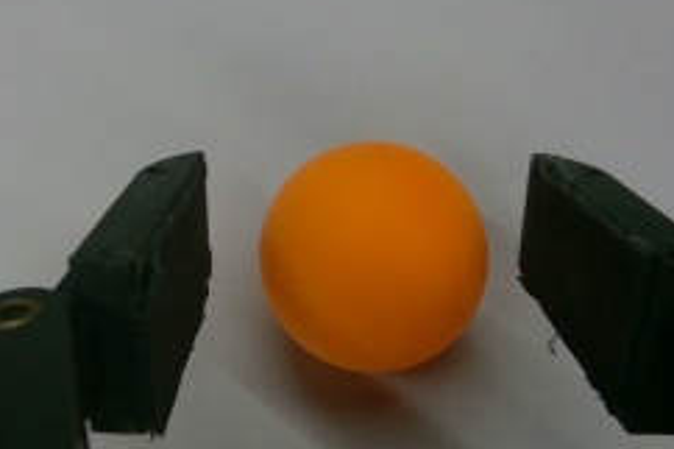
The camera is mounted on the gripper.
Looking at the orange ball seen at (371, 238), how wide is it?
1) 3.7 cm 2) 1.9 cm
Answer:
1) 3.7 cm
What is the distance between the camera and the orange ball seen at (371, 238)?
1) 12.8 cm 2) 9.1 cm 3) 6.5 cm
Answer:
2) 9.1 cm
